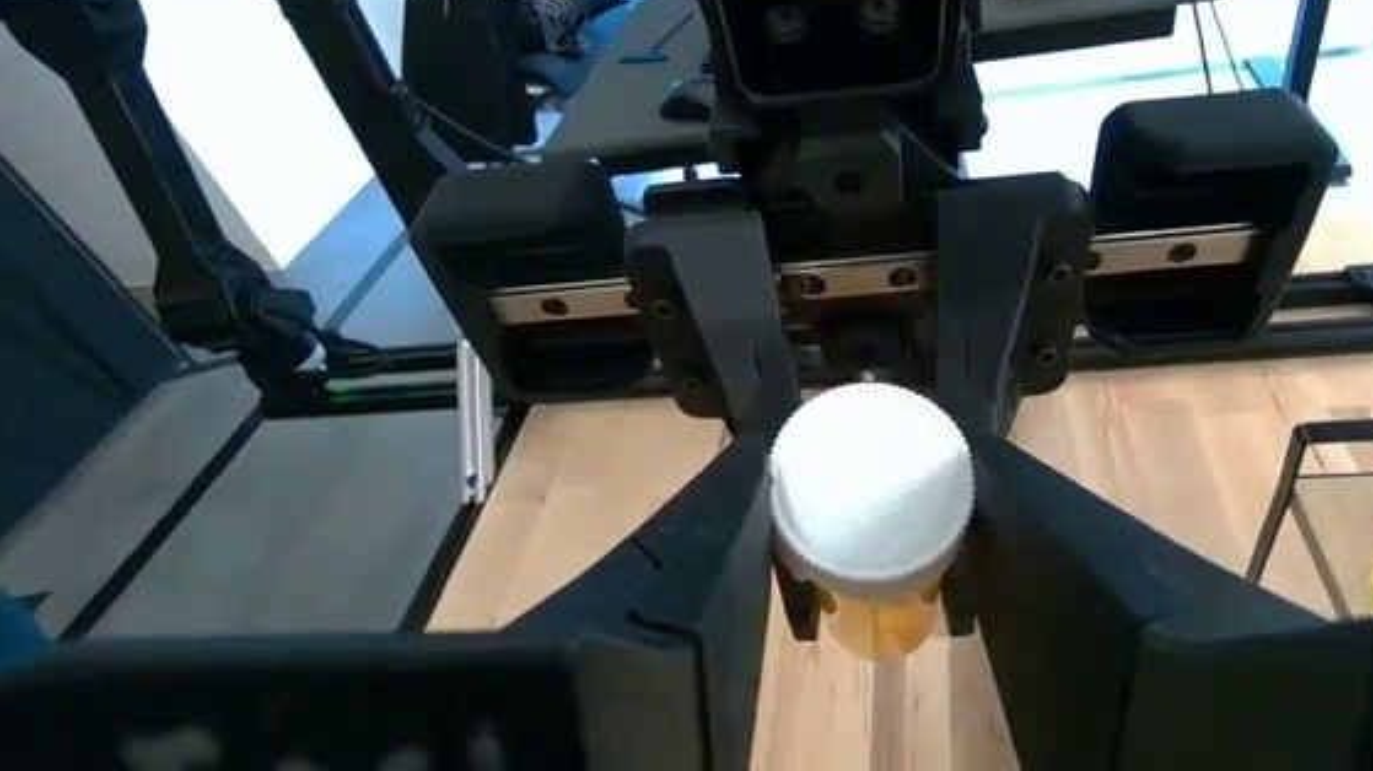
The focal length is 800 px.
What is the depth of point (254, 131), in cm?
255.8
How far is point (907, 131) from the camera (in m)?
0.17
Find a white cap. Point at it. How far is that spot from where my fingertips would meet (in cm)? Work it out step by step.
Where the fingertips would meet: pixel (873, 466), depth ≈ 10.9 cm
White cap: pixel (870, 460), depth ≈ 9.7 cm
Ahead = object depth - fingertip depth = 9.7 - 10.9 = -1.2 cm
Right of the fingertips ≈ -0.1 cm
Down from the fingertips ≈ -0.3 cm
Total distance = √(ahead² + right² + down²) = √((-1.2)² + (-0.1)² + (-0.3)²) = 1.2 cm
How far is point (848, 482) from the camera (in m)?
0.10
